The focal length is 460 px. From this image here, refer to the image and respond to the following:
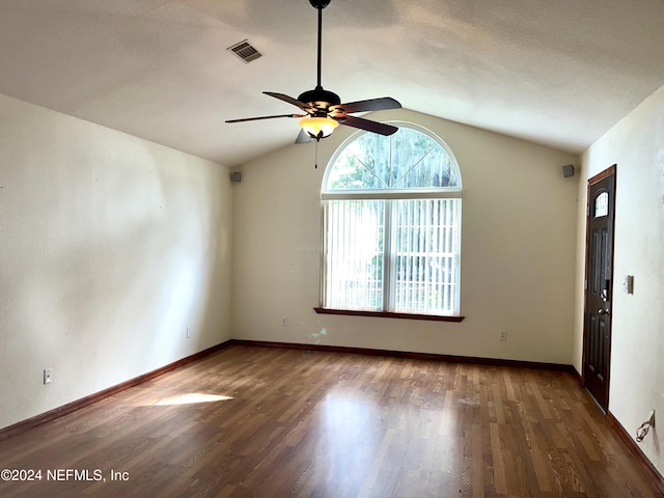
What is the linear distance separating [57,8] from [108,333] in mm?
2672

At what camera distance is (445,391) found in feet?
14.3

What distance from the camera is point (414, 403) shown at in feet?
13.2

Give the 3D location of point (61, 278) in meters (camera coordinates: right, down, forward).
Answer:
(-2.13, 0.23, 3.62)

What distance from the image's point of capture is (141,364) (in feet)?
14.9

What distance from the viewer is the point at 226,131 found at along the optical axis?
489 centimetres

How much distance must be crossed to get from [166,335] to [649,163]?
4556mm

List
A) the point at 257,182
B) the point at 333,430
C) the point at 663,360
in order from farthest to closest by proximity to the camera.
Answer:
the point at 257,182
the point at 333,430
the point at 663,360

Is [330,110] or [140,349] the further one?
[140,349]

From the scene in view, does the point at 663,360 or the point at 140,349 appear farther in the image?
the point at 140,349

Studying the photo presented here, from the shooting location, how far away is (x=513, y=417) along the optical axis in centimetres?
372

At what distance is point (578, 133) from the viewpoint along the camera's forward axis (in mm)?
4258

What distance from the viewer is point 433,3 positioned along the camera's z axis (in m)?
2.62

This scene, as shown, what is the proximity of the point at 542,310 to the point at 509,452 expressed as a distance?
2527mm

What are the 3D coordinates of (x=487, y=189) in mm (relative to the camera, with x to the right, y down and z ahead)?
(1808, -695, 5355)

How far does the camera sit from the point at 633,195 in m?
3.27

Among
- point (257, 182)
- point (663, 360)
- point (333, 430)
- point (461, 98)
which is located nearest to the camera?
point (663, 360)

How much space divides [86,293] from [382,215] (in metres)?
3.38

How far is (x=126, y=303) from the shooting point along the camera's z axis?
433 centimetres

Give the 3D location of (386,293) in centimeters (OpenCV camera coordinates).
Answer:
(68, 55, 572)

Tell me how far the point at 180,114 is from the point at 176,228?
137 cm

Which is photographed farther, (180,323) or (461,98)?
(180,323)

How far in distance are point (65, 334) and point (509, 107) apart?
4234mm
